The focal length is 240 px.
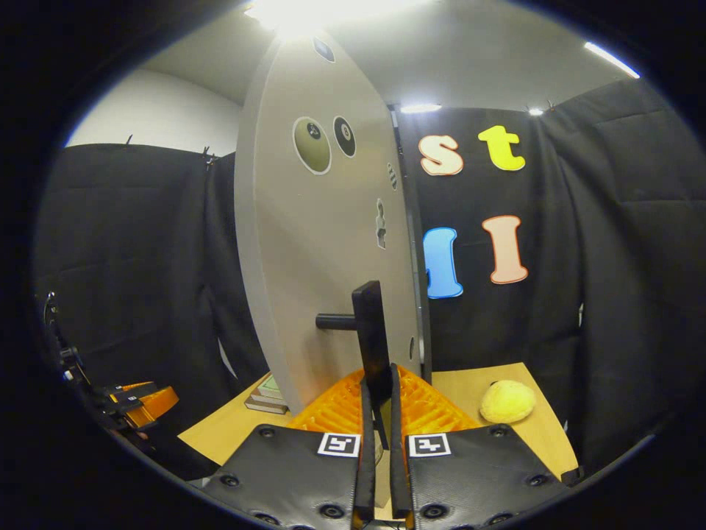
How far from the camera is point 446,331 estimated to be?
0.844 m

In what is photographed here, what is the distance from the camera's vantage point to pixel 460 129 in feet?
2.743

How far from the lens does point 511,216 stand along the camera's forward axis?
78.0cm

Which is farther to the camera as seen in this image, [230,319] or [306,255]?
[230,319]

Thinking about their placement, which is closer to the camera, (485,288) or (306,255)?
(306,255)

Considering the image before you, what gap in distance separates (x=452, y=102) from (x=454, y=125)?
25.8cm

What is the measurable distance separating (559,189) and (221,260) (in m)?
1.458

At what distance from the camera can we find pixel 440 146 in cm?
85.3

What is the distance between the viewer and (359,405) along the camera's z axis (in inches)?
3.55

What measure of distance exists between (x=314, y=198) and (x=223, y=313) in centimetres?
90.8

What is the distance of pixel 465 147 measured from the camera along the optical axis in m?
0.830

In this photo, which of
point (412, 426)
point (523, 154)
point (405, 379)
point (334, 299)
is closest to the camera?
point (412, 426)

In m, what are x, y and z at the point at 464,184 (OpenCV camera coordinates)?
(0.446, -0.381, 0.833)

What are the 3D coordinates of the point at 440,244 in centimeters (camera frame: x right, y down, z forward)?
(32.6, -8.7, 82.9)

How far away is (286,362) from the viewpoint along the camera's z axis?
101mm

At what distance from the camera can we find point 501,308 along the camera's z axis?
2.611 ft

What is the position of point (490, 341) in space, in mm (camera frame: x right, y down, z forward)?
(564, 361, 806)

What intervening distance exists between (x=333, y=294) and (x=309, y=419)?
0.085 metres

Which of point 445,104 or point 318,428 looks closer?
point 318,428

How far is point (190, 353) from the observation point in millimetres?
789

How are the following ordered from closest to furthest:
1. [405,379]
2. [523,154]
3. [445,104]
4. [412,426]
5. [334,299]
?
1. [412,426]
2. [405,379]
3. [334,299]
4. [523,154]
5. [445,104]

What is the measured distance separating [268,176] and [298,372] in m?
0.109

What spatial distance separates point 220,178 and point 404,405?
1184 millimetres
